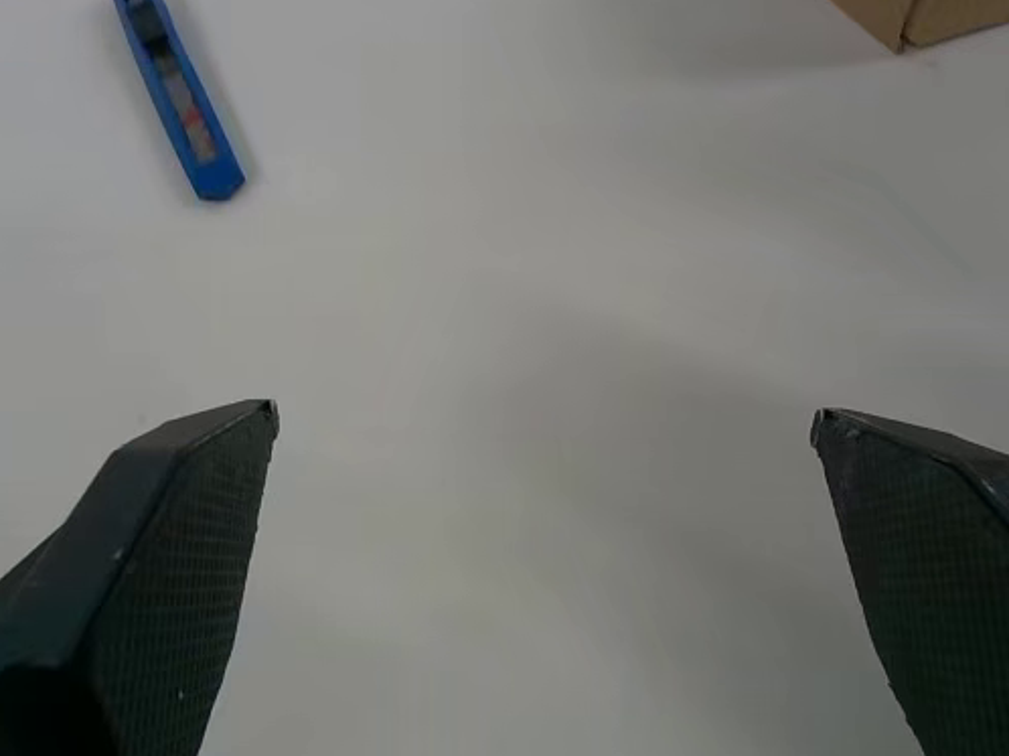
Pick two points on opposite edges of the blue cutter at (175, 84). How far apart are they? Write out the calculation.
Real size ≈ 1.5 cm
Edge pixels: (150, 96), (196, 75)
Apparent size = sqrt((196 - 150)^2 + (96 - 75)^2) = 51 px
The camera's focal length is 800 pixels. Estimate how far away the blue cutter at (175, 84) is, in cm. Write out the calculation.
Distance from the camera = focal length * real size / apparent size = 800 * 1.5 / 51 = 23.5 cm
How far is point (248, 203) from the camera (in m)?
0.22
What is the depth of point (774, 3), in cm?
25.2
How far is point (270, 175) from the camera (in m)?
0.22
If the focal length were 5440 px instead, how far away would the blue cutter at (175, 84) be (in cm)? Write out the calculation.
Distance from the camera = focal length * real size / apparent size = 5440 * 1.5 / 51 = 160.0 cm
